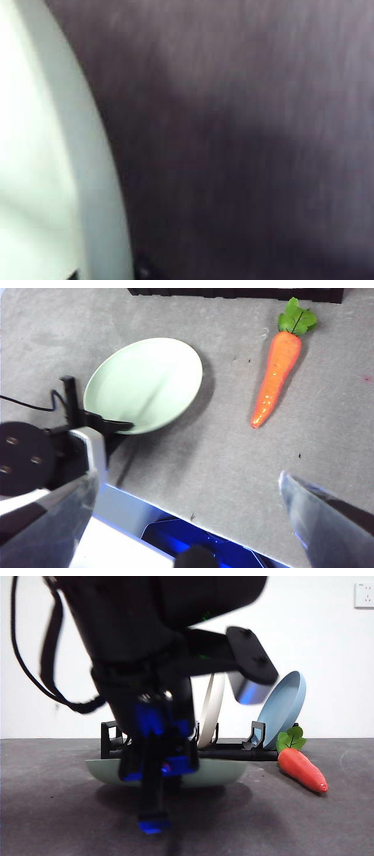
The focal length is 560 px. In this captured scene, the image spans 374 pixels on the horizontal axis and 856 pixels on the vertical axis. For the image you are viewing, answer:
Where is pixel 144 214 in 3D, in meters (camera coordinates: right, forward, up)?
(-0.012, 0.163, -0.022)

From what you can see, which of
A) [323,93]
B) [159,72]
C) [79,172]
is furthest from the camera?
[159,72]

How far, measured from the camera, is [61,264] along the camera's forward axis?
0.162 m

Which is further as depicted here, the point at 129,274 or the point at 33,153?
the point at 33,153

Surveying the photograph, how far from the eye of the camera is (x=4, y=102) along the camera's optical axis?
16.6cm

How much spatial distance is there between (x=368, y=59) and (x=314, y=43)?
1.2 cm

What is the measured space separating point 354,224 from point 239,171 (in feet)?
0.098

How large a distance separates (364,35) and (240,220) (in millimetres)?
53

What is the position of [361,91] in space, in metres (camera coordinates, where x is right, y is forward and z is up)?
(0.038, 0.130, 0.011)

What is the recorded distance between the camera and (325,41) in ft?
0.434

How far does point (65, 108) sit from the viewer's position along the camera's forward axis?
10.0 centimetres

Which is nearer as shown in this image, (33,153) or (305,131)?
(305,131)

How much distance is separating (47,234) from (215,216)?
0.174 feet

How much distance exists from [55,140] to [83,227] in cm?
1.6

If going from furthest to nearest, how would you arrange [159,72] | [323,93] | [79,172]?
[159,72]
[323,93]
[79,172]

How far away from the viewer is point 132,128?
0.161m

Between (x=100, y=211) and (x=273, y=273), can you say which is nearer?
(x=100, y=211)

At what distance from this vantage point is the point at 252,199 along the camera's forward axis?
0.475 feet

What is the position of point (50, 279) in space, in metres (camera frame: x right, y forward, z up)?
(-0.041, 0.166, -0.043)

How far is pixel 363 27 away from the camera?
12.8 centimetres

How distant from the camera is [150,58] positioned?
0.155m

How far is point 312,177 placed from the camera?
0.449 ft

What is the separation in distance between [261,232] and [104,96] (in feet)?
0.198
